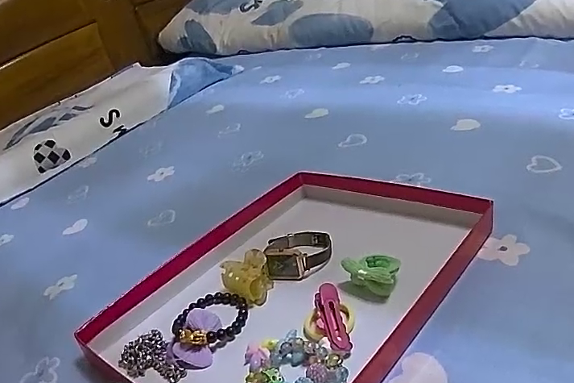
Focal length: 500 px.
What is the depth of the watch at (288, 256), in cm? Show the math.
Actual span ≈ 5.5 cm
Edges: (266, 260), (331, 251)
Span in pixels = √((331 - 266)² + (260 - 251)²) = 66 px
Distance = focal length × actual span / span in pixels = 500 × 5.5 / 66 = 41.7 cm
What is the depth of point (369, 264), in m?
0.397
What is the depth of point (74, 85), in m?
1.173
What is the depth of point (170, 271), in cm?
40.7
